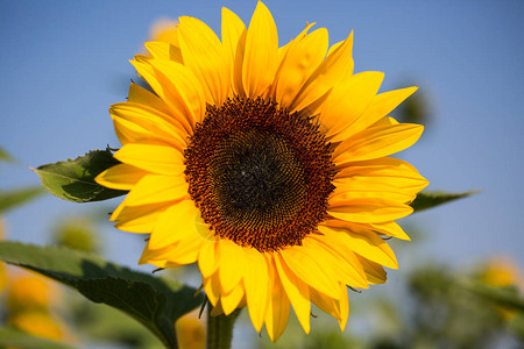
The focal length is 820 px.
Q: Hey, how wide's the dark center disc?
A: 8.5 cm.
Q: How wide should I open the fingers to get around the yellow petal seen at (379, 180)?
A: 2.1 cm.
Q: Could you estimate how far the green leaf seen at (79, 177) is from the camera?
A: 41.6 cm.
Q: How long is the yellow petal seen at (379, 180) in reality?
A: 5.1 cm.
